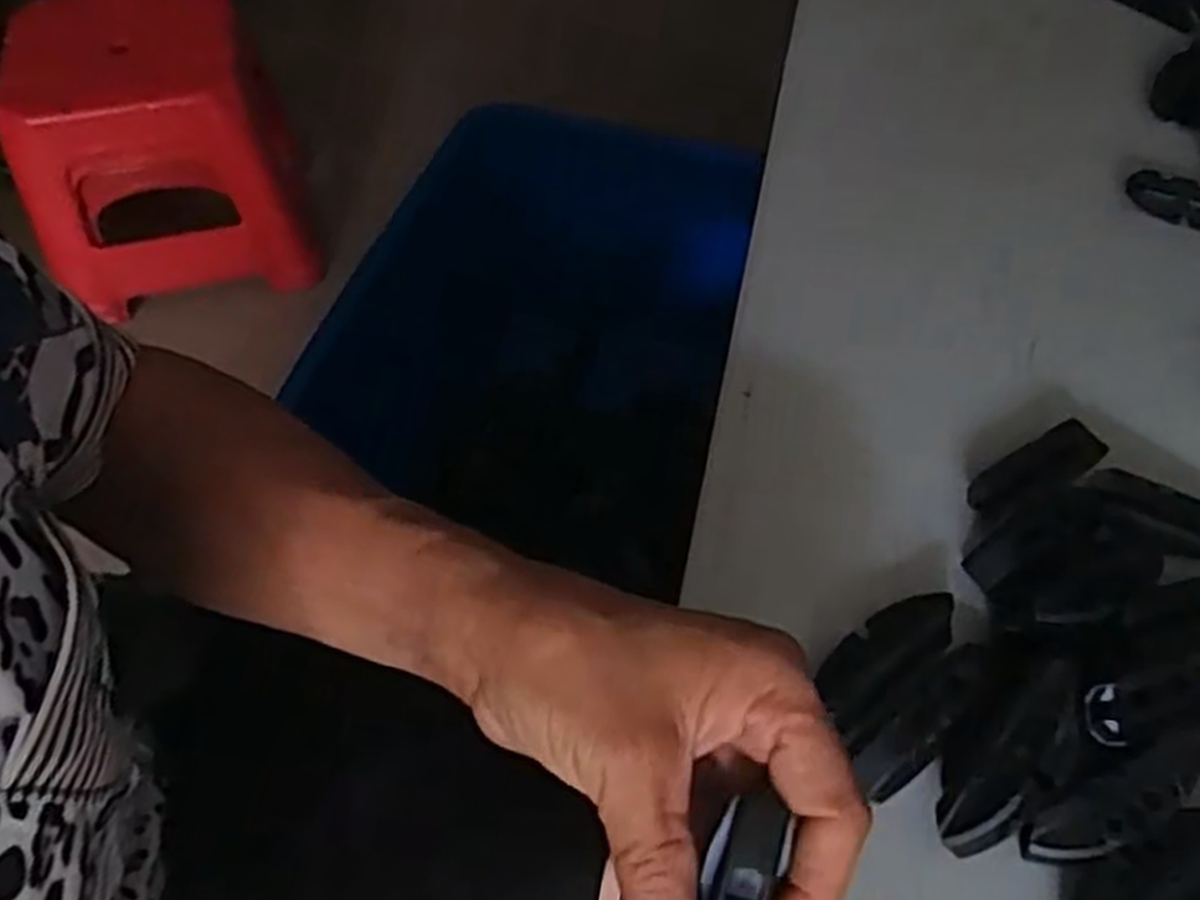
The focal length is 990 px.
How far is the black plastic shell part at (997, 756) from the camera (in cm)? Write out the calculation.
Edges: (1058, 655), (955, 857)
Real size ≈ 7.7 cm
Apparent size = √((1058 - 955)² + (857 - 655)²) = 227 px
Depth = focal length · real size / apparent size = 990 · 7.7 / 227 = 33.6 cm
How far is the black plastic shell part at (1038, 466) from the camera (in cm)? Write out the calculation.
Edges: (971, 509), (1094, 434)
Real size ≈ 6.1 cm
Apparent size = √((1094 - 971)² + (509 - 434)²) = 144 px
Depth = focal length · real size / apparent size = 990 · 6.1 / 144 = 41.9 cm
